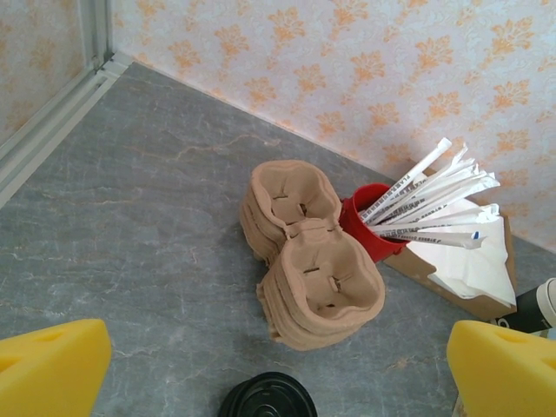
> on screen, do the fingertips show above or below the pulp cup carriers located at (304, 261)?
below
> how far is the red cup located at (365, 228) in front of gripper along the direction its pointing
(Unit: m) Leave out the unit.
0.302
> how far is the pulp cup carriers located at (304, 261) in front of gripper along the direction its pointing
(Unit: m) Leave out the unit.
0.258
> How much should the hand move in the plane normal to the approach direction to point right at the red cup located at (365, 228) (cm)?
10.7 to the right, then 13.2 down
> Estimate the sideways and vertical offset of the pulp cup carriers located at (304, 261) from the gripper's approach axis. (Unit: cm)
3.0 to the right, then 15.2 down
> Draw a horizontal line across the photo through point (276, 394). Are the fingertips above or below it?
above
